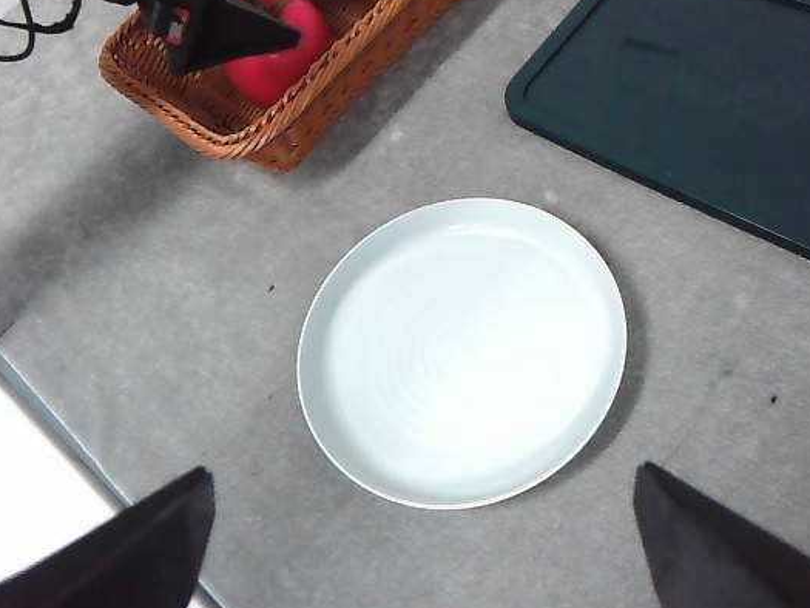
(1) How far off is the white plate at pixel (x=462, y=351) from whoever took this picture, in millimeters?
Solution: 395mm
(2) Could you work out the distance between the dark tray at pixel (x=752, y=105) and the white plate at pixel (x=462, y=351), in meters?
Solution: 0.223m
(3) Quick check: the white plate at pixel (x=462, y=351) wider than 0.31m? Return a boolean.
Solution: false
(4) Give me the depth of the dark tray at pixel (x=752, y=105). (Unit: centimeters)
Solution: 40.9cm
